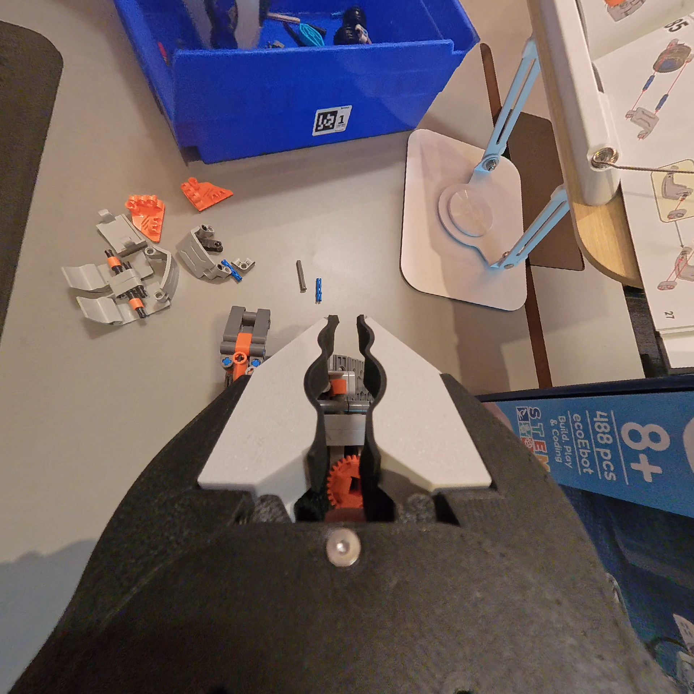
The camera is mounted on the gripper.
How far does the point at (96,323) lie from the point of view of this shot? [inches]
Somewhere near 9.3 inches.
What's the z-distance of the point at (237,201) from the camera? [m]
Around 0.292 metres.
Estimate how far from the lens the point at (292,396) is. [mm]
85 millimetres, roughly.
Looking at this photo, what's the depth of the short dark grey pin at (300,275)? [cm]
28.7 centimetres or so.
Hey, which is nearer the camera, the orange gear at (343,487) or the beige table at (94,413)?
The orange gear.
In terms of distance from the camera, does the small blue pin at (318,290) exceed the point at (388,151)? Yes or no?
no
